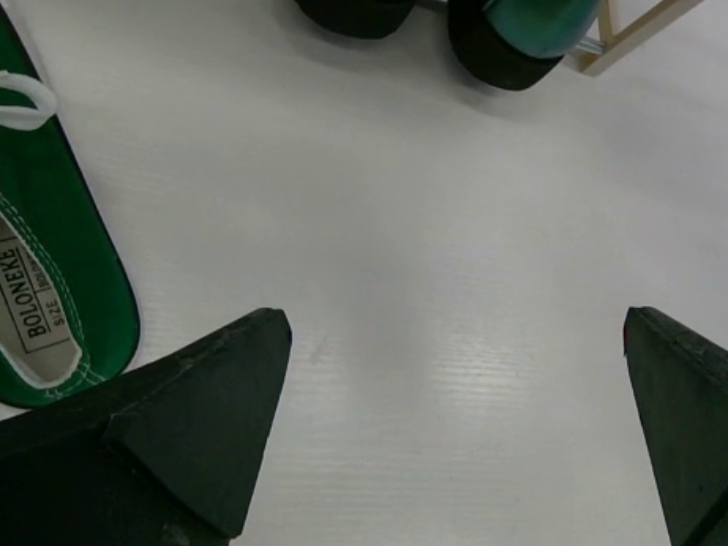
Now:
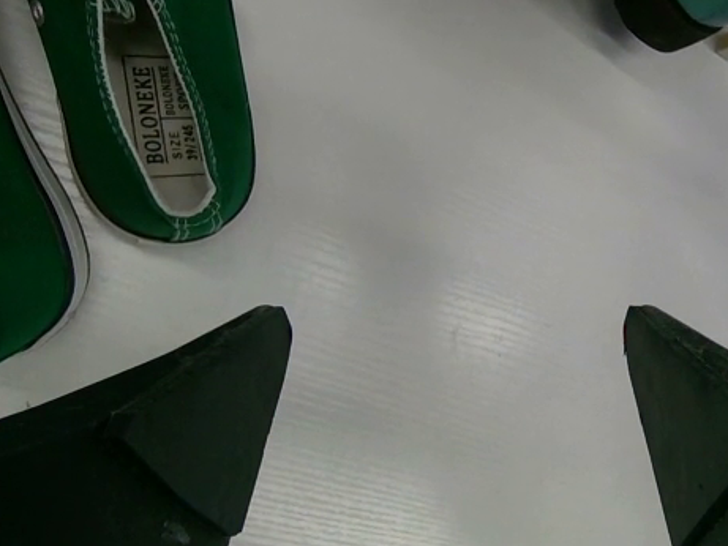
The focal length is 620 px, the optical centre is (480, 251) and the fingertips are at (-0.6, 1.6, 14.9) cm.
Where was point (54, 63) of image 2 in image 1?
out of view
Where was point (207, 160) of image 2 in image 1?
[70, 325]
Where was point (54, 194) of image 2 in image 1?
out of view
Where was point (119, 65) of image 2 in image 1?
out of view
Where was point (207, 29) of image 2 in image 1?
[55, 200]
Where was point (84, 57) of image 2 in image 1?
out of view
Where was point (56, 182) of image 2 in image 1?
out of view
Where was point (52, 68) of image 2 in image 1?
out of view
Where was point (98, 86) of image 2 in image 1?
out of view
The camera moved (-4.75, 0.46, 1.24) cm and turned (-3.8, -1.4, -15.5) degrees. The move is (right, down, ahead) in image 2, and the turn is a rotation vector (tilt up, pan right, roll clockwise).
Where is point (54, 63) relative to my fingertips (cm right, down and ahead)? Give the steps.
Same point in image 1: out of view, so can't triangulate
Depth ≈ 21.6 cm
Right of the camera ≈ -15.0 cm
Down from the camera ≈ -6.6 cm
Offset = (right, down, depth) − fingertips = (-15.0, -6.6, 21.6) − (-0.6, 1.6, 14.9) = (-14.4, -8.2, 6.7) cm
Is that point where the fingertips would close? no
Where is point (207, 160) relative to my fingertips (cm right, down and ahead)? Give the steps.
Same point in image 1: (70, 325)
Lens distortion: small
Corrected for the turn = (70, 325) rotated by (3.8, 1.4, 15.5) degrees = (92, 175)
Parallax in x = 92 − 207 = -115 px
Pixels from centre = 92 − 480 = -388 px
Depth = (focal length × move right − pixels from centre × move ahead) / parallax = (620 × (-4.75) − (-388) × 1.24) / (-115) = (-2945 − (-481.12)) / (-115) = -2463.88 / (-115) = 21.4 cm
Right of the camera = (x − centre x) × depth / focal length = (207 − 480) × 21.4 / 620 = -9.4 cm
Down from the camera = (y − centre y) × depth / focal length = (160 − 251) × 21.4 / 620 = -3.1 cm
Offset = (right, down, depth) − fingertips = (-9.4, -3.1, 21.4) − (-0.6, 1.6, 14.9) = (-8.8, -4.7, 6.5) cm
Is that point where the fingertips would close? no
